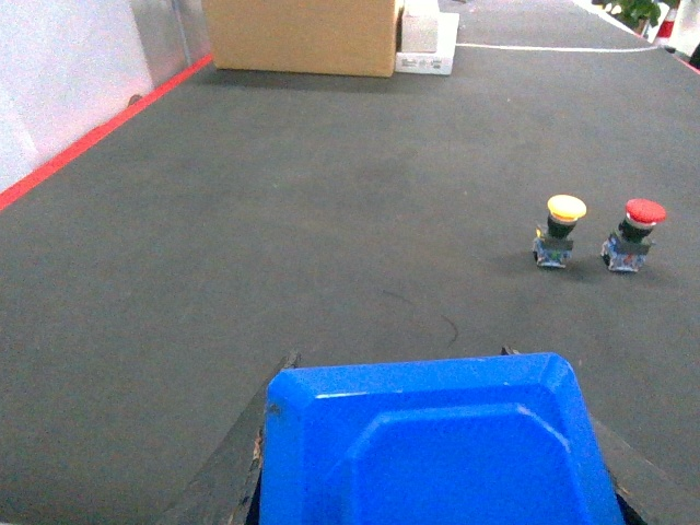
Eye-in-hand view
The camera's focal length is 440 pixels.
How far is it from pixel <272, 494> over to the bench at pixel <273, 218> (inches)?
About 22.1 inches.
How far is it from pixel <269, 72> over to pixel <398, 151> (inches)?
About 20.8 inches.
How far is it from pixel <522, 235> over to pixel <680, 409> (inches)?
About 10.3 inches.
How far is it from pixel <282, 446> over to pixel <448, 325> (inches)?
About 15.8 inches.
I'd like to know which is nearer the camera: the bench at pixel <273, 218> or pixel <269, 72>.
The closer one is the bench at pixel <273, 218>.
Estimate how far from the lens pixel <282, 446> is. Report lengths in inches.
Approximately 2.5 inches.
